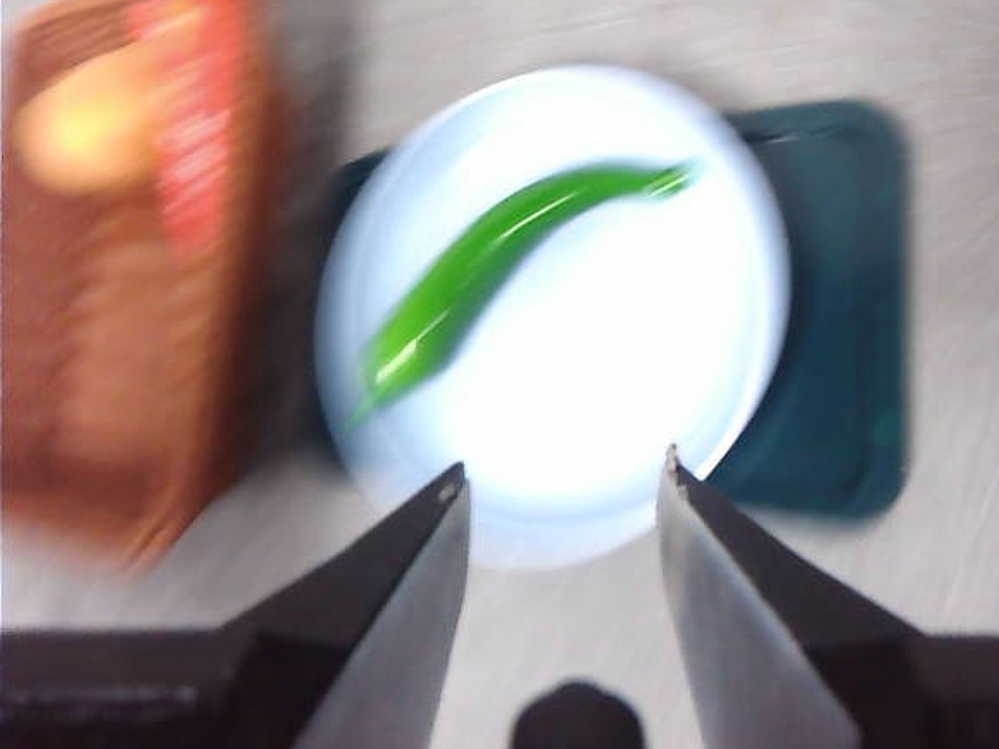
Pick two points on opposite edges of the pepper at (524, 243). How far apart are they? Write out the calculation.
True size ~ 14.4 cm
Opposite edges: (361, 367), (630, 165)
Apparent size = sqrt((630 - 361)**2 + (367 - 165)**2) = 336 px
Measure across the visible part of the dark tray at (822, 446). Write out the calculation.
True size ~ 15.2 cm
Opposite edges: (805, 509), (826, 102)
Apparent size = sqrt((826 - 805)**2 + (509 - 102)**2) = 408 px
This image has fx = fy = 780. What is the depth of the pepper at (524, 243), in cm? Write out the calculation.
Depth = focal length * true size / apparent size = 780 * 14.4 / 336 = 33.4 cm
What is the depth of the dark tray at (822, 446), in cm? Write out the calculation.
Depth = focal length * true size / apparent size = 780 * 15.2 / 408 = 29.1 cm
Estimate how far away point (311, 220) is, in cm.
40.3
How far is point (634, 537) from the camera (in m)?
0.309
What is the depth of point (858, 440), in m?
0.275
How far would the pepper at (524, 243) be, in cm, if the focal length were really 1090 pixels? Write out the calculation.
Depth = focal length * true size / apparent size = 1090 * 14.4 / 336 = 46.7 cm
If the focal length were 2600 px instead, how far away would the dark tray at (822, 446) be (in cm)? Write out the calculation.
Depth = focal length * true size / apparent size = 2600 * 15.2 / 408 = 96.9 cm
